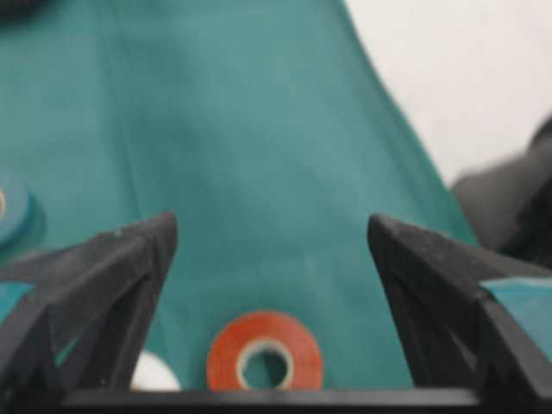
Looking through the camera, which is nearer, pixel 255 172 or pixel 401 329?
pixel 401 329

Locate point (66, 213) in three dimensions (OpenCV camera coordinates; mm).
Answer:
(-157, 9, 427)

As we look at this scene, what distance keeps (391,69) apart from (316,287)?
232mm

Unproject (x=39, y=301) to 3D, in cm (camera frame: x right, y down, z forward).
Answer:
(-3.9, 1.7, 9.3)

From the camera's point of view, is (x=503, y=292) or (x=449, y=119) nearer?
(x=503, y=292)

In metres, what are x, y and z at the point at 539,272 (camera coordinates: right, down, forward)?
(0.054, 0.014, 0.108)

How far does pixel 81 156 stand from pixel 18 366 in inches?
15.21

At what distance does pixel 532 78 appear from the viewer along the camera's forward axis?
20.78 inches

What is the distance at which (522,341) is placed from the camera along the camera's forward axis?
0.292 ft

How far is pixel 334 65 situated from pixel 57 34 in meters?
0.262

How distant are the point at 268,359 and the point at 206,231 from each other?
10.8 centimetres

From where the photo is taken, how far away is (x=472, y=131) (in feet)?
1.605

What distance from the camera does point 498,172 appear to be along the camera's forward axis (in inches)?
17.95

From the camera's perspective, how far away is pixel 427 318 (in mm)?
135

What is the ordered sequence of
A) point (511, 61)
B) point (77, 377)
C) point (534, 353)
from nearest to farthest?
point (534, 353), point (77, 377), point (511, 61)

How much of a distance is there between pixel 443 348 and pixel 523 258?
0.231m

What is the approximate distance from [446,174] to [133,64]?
0.966 ft

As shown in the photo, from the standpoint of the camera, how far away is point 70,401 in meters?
0.096

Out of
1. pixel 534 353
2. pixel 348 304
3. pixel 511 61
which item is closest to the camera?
pixel 534 353

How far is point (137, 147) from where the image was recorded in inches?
18.00

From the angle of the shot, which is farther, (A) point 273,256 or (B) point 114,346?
(A) point 273,256

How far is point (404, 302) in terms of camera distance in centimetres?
13.9

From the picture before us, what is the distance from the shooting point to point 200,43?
0.515 m
